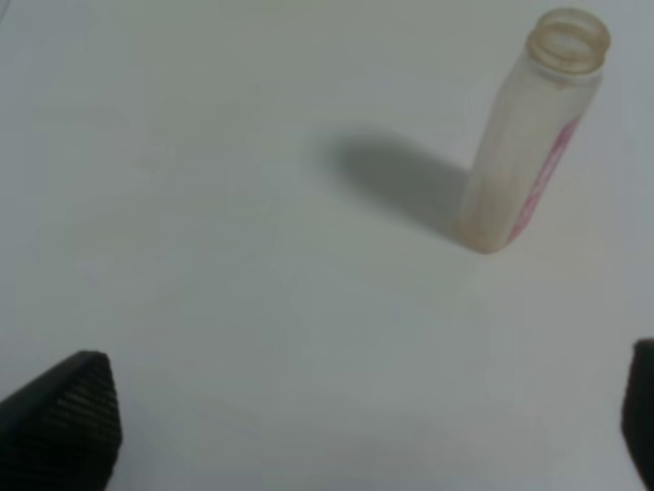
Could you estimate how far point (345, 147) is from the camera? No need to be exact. ~0.46m
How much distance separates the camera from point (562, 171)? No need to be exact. ~0.46m
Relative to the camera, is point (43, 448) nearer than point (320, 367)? yes
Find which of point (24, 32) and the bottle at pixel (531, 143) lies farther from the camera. point (24, 32)
